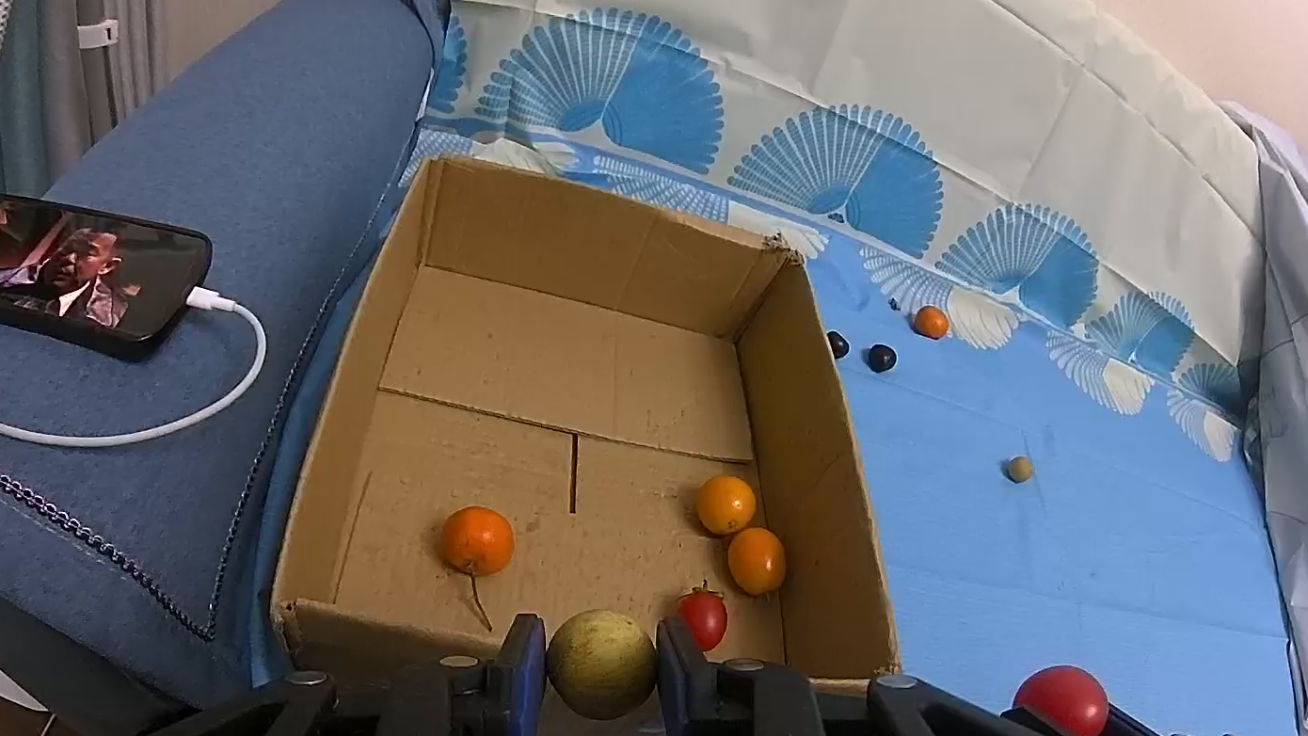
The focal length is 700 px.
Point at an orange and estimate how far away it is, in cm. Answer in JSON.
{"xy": [756, 557], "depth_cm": 40.9}
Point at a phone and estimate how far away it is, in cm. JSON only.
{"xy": [103, 281], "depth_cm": 24.9}
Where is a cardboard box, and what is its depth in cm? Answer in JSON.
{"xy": [557, 353], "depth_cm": 50.3}
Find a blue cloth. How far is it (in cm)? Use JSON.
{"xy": [275, 145], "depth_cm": 37.7}
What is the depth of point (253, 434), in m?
0.336
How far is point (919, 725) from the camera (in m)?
0.080
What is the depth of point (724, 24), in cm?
61.5
